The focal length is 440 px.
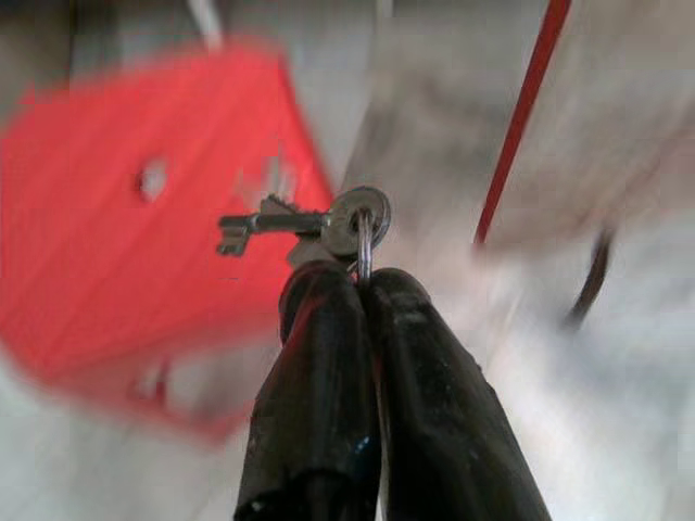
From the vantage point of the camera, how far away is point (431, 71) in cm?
96.2

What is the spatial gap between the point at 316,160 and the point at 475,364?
31.4cm

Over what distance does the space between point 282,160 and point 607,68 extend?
9.13 inches

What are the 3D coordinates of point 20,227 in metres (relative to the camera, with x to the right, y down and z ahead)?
(-0.264, -0.024, 0.355)

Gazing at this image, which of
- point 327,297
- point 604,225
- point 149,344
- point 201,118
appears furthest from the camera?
point 604,225

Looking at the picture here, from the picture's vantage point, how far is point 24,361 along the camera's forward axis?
0.31 metres

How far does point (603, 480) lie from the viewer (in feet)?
2.09

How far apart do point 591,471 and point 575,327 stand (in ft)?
0.71

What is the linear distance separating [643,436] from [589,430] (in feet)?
0.25

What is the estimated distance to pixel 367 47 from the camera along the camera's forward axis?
101.0 cm

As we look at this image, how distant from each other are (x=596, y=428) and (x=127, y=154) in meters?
0.72

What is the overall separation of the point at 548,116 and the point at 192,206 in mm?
270

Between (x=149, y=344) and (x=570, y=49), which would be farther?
(x=149, y=344)

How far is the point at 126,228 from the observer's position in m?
0.34

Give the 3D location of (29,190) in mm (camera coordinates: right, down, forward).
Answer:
(-267, -56, 369)

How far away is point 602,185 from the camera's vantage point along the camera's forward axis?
414 mm

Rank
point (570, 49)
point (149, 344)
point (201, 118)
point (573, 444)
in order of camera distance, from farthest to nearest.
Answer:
point (573, 444)
point (201, 118)
point (149, 344)
point (570, 49)

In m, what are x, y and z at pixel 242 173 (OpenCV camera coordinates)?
(-0.083, -0.067, 0.352)

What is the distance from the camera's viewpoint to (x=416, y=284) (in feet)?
0.29

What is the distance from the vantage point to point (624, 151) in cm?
36.7

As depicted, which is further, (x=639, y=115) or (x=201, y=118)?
(x=201, y=118)

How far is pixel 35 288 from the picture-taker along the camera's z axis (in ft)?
1.08
